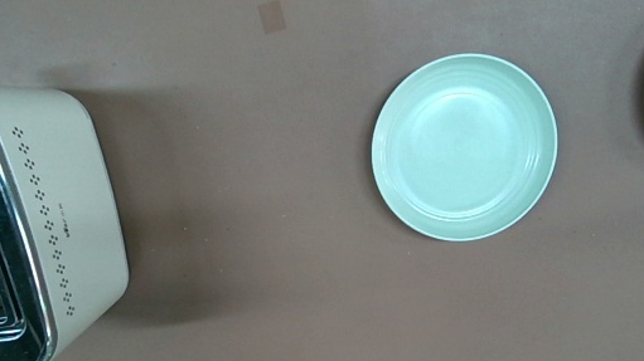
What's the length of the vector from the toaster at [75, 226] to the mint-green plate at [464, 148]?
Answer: 40.3 centimeters
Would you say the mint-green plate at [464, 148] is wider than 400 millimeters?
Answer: no
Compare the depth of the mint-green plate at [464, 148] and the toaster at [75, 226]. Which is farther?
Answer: the mint-green plate
